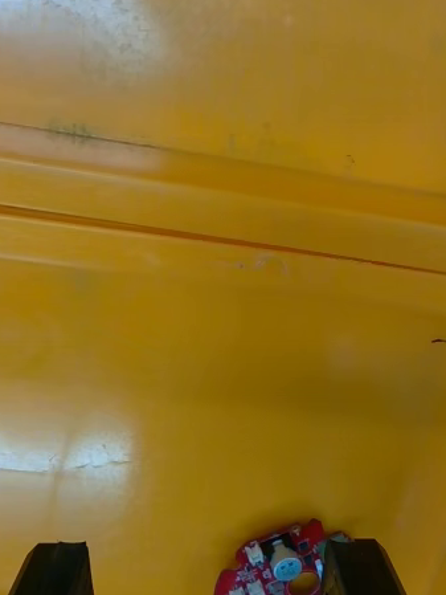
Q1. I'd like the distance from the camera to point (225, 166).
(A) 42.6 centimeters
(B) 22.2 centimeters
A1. B

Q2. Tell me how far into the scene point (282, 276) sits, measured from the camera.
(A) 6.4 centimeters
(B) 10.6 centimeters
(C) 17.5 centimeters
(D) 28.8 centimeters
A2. C

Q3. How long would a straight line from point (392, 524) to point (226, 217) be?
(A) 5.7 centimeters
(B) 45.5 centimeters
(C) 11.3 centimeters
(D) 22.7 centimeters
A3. D

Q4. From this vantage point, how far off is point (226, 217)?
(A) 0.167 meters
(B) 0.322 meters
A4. A

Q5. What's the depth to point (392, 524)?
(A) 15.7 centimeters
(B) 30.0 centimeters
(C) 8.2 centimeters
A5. B

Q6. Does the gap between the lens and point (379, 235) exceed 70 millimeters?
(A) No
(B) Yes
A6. B

